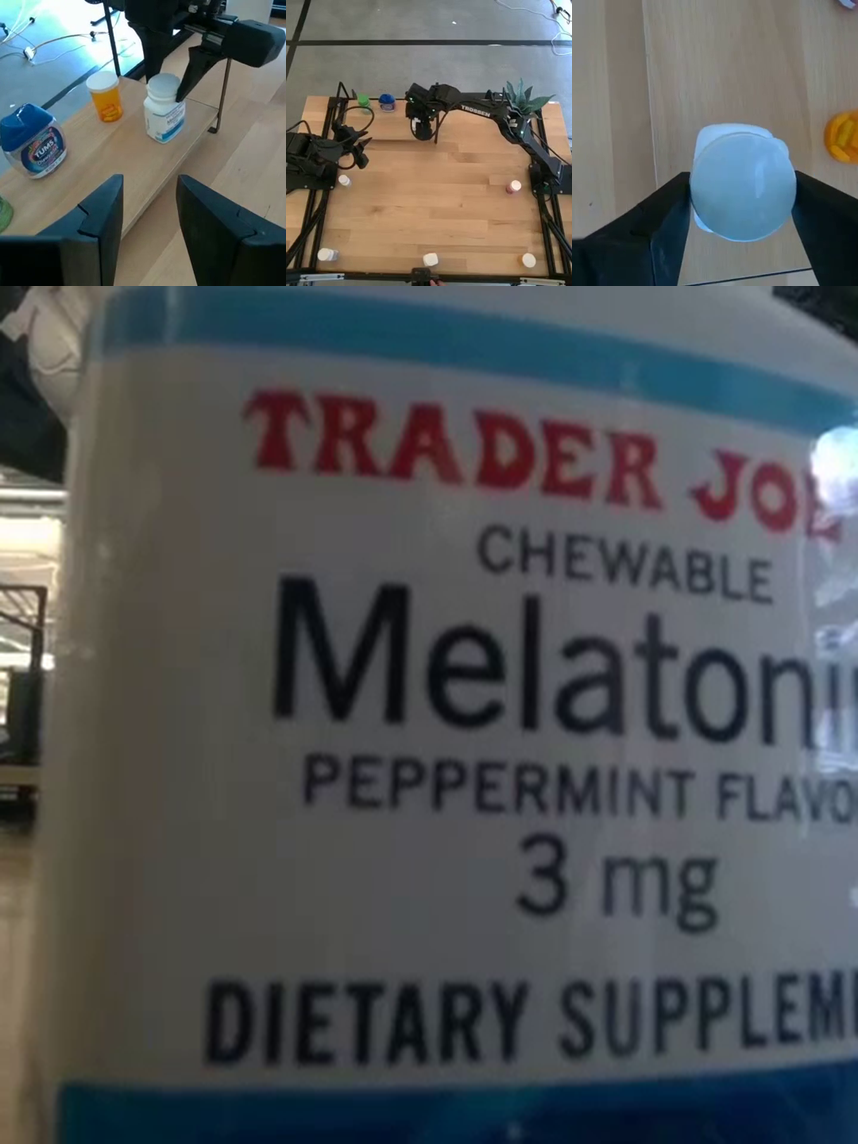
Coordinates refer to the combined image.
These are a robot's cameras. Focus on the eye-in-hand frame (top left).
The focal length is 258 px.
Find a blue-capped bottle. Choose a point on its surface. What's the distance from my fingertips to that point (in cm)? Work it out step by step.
Where the fingertips would meet: pixel (149, 189), depth ≈ 11.0 cm
Blue-capped bottle: pixel (34, 143), depth ≈ 28.2 cm
Forward = object depth − fingertip depth = 28.2 − 11.0 = 17.2 cm
Right of the fingertips ≈ -11.0 cm
Down from the fingertips ≈ -2.0 cm
Distance = √(forward² + right² + down²) = √(17.2² + (-11.0)² + (-2.0)²) = 20.5 cm
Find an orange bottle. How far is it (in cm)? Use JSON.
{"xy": [106, 97], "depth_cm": 35.1}
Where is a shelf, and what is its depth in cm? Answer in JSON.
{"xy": [109, 155], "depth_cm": 35.2}
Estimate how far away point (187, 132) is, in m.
0.362
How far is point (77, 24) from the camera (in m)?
2.849
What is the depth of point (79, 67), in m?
2.181
